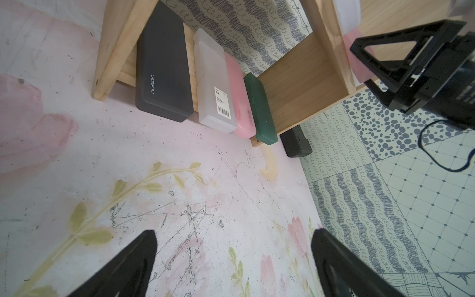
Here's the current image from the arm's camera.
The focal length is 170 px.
Q1. The dark green case at [266, 135] or the pink case at [245, 120]: which is farther from the fingertips of the gripper?
A1. dark green case

Q2. i need to know: does the pink case at [245, 120] go farther from the camera or closer to the camera when it's moved to the black case at [164, 98]?
A2. closer

Q3. If only the black case at [164, 98] can move, must it move right to line up with the gripper?
A3. yes

